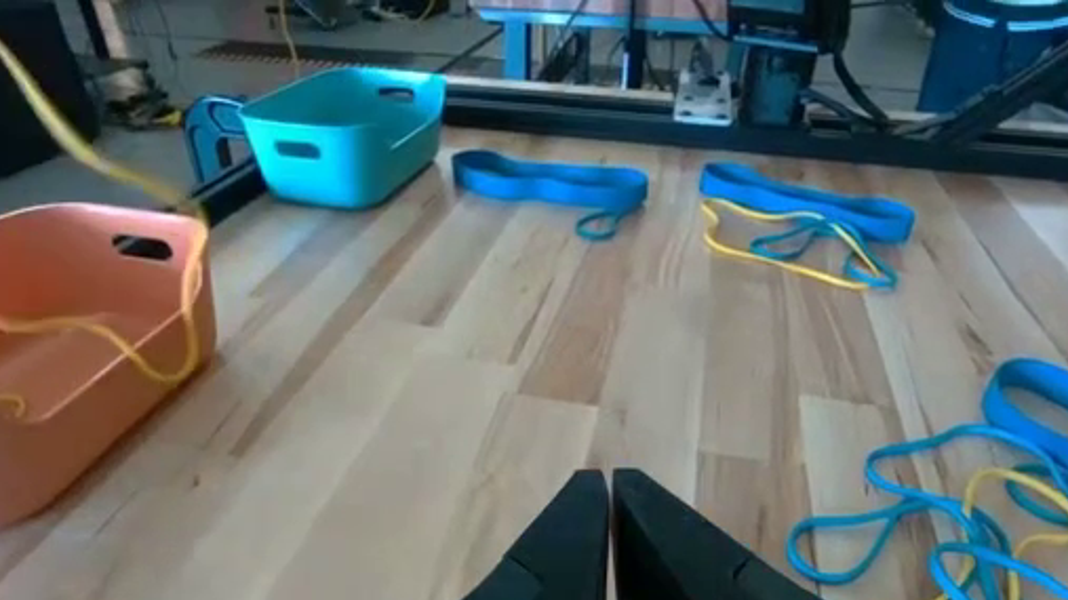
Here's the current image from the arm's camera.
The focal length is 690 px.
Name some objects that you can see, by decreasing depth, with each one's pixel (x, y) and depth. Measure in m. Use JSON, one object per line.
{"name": "blue strap", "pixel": [616, 192], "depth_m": 0.469}
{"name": "blue strap", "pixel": [875, 220], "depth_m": 0.442}
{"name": "turquoise plastic basket", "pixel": [333, 137], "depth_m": 0.427}

